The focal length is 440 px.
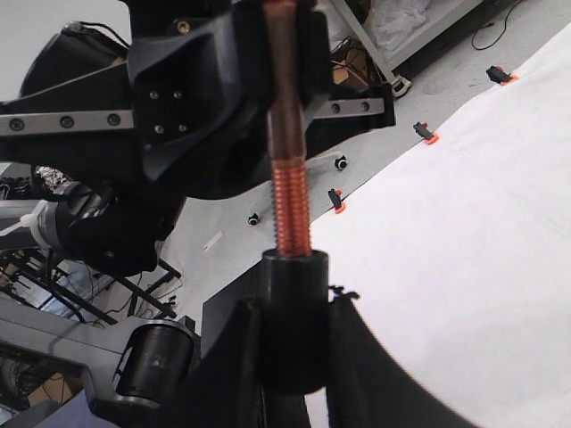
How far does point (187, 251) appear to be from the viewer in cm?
272.6

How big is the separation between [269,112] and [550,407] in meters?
0.342

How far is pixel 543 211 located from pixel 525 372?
0.163 metres

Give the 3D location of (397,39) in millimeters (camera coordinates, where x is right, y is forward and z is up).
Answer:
(520, 2173, 769)

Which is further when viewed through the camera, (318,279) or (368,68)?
(368,68)

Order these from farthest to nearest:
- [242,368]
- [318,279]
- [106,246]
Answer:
1. [106,246]
2. [318,279]
3. [242,368]

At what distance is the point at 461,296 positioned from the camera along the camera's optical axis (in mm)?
431

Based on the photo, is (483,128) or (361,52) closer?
(483,128)

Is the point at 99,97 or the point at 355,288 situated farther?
the point at 355,288

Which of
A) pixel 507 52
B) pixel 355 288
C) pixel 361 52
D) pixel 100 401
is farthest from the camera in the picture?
pixel 361 52

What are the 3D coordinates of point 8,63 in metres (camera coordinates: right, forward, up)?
(-1.639, 2.543, 0.759)

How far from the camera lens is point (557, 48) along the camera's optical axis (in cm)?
58.2

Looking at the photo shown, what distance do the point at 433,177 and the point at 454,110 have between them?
1.350 m

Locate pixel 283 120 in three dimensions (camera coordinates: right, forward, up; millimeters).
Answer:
(-2, 104, 18)

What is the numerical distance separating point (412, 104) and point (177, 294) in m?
1.600

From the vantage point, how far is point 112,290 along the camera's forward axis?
3089 mm

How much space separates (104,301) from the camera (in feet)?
9.986

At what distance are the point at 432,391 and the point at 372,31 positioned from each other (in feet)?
6.813

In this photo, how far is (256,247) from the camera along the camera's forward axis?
2.206m

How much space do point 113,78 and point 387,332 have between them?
0.386m

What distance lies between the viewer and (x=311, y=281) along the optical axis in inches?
4.12

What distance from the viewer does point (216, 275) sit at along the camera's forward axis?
2.291 metres

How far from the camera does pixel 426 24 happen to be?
2112mm
